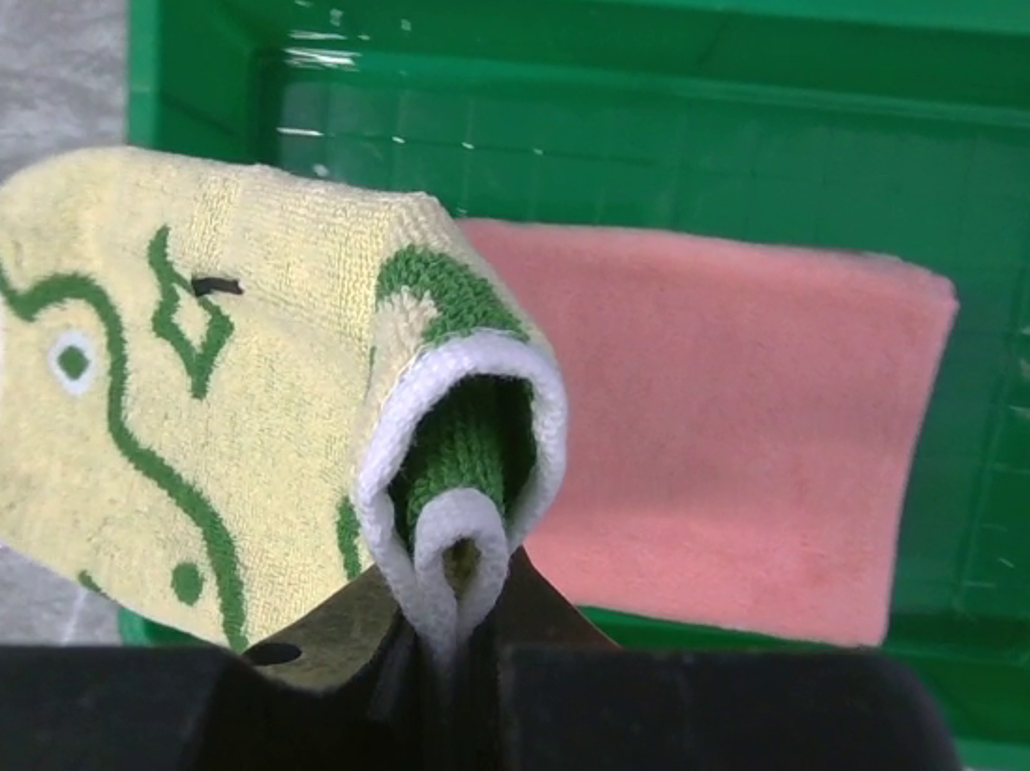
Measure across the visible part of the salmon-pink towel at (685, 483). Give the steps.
Actual size ≈ 13.2 cm
Opposite edges: (670, 618), (713, 238)
Apparent size = √((713 - 670)² + (618 - 238)²) = 382 px
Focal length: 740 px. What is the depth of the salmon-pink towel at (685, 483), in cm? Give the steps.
Distance from the camera = focal length · actual size / apparent size = 740 · 13.2 / 382 = 25.6 cm
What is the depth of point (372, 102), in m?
0.284
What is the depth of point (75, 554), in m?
0.220
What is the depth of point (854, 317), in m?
0.240
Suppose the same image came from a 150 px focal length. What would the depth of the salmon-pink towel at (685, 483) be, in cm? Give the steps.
Distance from the camera = focal length · actual size / apparent size = 150 · 13.2 / 382 = 5.2 cm
